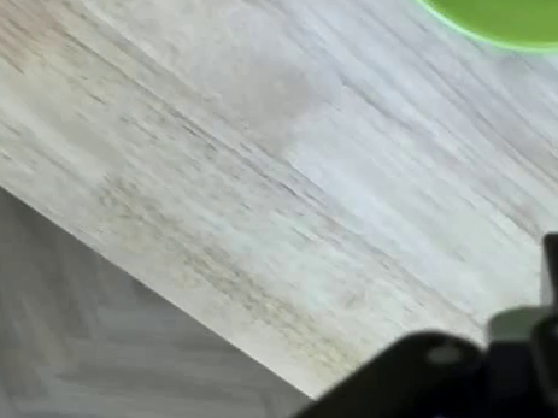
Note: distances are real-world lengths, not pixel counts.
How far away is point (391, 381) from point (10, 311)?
1699 mm

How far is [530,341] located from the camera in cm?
12.1

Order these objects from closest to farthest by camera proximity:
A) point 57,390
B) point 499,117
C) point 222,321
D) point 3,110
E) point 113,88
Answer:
point 499,117, point 113,88, point 3,110, point 222,321, point 57,390

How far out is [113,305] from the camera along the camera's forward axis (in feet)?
5.353

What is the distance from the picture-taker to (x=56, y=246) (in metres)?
1.583

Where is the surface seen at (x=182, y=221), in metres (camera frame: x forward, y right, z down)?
(0.428, -0.043, 0.005)

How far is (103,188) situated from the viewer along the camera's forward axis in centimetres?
43.4

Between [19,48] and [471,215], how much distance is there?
20.0 centimetres

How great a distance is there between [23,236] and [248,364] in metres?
0.428

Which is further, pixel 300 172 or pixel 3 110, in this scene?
pixel 3 110

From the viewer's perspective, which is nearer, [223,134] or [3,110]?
[223,134]

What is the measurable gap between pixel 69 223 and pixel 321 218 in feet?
0.428

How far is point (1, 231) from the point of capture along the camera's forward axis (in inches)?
63.05

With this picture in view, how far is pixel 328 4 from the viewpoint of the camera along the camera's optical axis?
33.0cm

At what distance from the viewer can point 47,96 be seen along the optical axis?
16.17 inches

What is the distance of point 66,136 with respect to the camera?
0.421 meters

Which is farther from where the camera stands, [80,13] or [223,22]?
[80,13]

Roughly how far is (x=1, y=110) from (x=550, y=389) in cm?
36.1

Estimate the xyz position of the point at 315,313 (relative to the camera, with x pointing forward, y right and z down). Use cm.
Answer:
(43.7, 1.8, 5.1)

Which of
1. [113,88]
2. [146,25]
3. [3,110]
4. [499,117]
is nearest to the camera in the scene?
[499,117]

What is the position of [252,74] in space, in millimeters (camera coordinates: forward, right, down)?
(363, -10, -54)

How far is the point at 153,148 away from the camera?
40.7cm

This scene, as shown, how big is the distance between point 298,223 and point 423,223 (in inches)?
2.31
